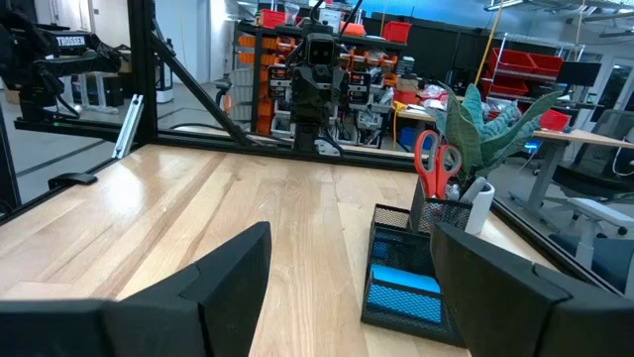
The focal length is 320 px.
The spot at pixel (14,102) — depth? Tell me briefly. 2.3 ft.
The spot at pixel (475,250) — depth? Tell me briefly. Somewhere near 0.3 ft.
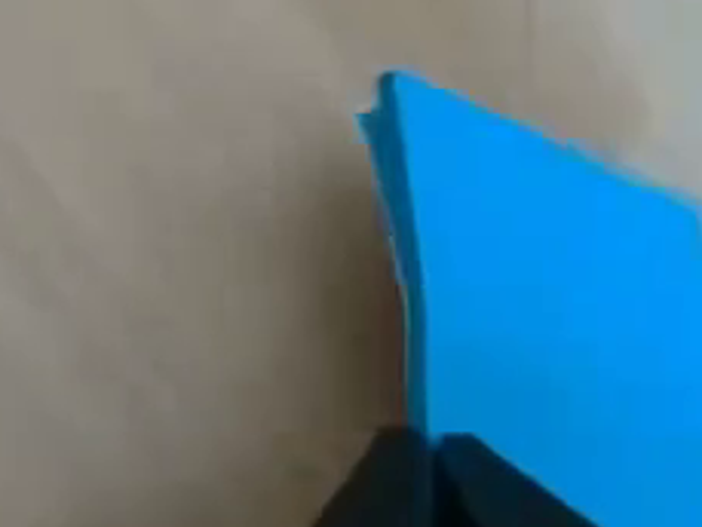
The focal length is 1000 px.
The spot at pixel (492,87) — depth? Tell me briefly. 0.5 ft.
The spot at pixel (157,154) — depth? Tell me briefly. Somewhere near 0.4 ft.
